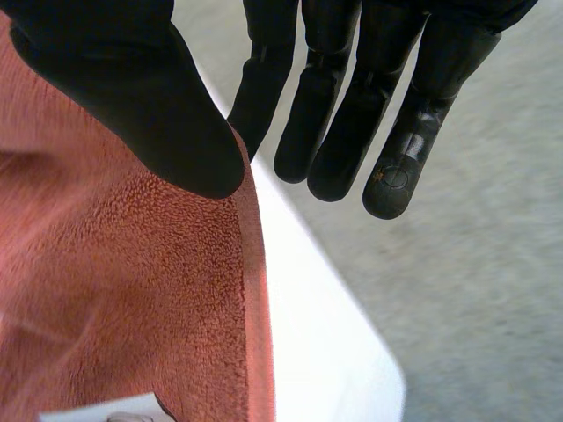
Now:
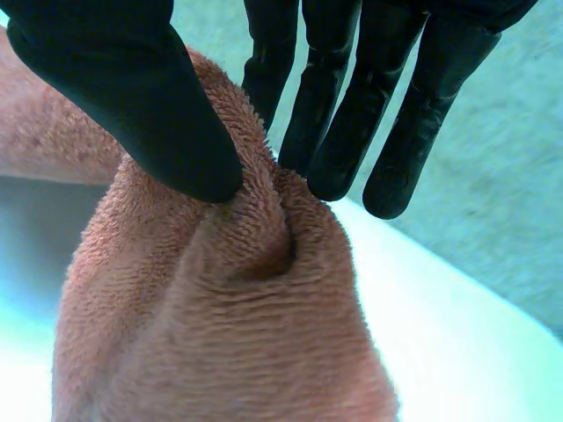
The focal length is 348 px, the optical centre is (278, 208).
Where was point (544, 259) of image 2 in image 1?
[423, 314]
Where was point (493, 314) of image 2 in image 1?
[358, 344]
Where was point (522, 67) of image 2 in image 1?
[476, 140]
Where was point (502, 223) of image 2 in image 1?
[404, 270]
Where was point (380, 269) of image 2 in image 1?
[274, 272]
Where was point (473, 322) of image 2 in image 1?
[334, 346]
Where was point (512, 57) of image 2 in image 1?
[472, 127]
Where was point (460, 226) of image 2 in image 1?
[369, 258]
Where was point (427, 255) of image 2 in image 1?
[330, 272]
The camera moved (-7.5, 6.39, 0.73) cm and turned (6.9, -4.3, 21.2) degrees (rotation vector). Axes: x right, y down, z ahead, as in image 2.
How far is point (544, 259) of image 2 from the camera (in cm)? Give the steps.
Same point in image 1: (423, 314)
Lens distortion: small
Corrected for the turn = (423, 314) rotated by (-6.9, 4.3, -21.2) degrees = (499, 295)
Parallax in x = 499 - 544 = -45 px
Pixels from centre = 499 - 278 = 221 px
Depth = (focal length × move right - pixels from centre × move ahead) / parallax = (348 × (-7.5) - 221 × 0.73) / (-45) = (-2610 - 161.33) / (-45) = -2771.33 / (-45) = 61.6 cm
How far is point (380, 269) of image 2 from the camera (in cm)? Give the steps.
Same point in image 1: (274, 272)
Lens distortion: small
Corrected for the turn = (274, 272) rotated by (-6.9, 4.3, -21.2) degrees = (332, 308)
Parallax in x = 332 - 380 = -48 px
Pixels from centre = 332 - 278 = 54 px
Depth = (focal length × move right - pixels from centre × move ahead) / parallax = (348 × (-7.5) - 54 × 0.73) / (-48) = (-2610 - 39.42) / (-48) = -2649.42 / (-48) = 55.2 cm
